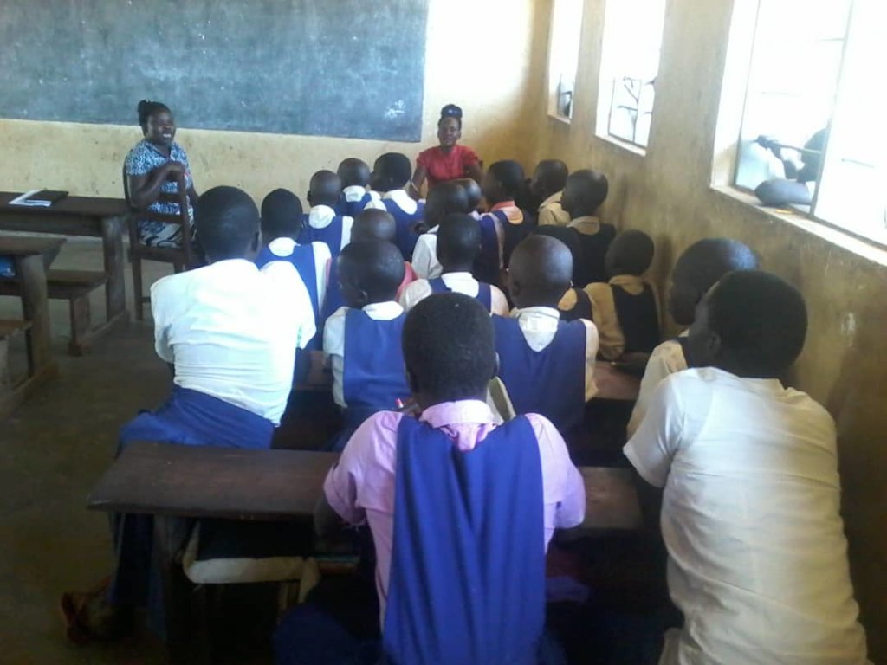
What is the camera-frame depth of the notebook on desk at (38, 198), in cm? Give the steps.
Edges: (8, 203), (68, 193)
Actual span parallel to the image plane ≈ 33.1 cm
Span in the image = sqrt((68 - 8)^2 + (203 - 193)^2) = 61 px
Focal length ≈ 810 px
Depth = focal length * actual span / span in the image = 810 * 33.1 / 61 = 439.5 cm
